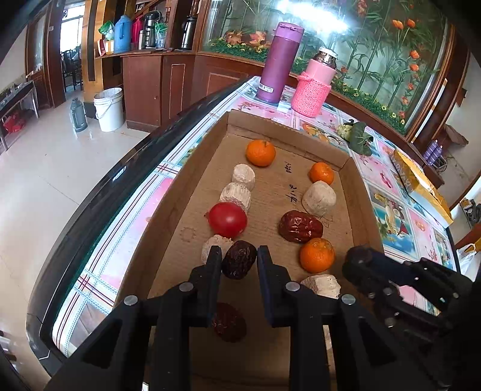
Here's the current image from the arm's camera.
1. For a 3 centimetres opening, is the dark wrinkled fruit at pixel (241, 255) narrow enough? Answer yes or no.
yes
2. Taking depth into account, what's the distance between the dark wrinkled fruit at pixel (241, 255) and the shallow brown cardboard tray at pixel (167, 251)? Use cm. Leave out the unit.
6.4
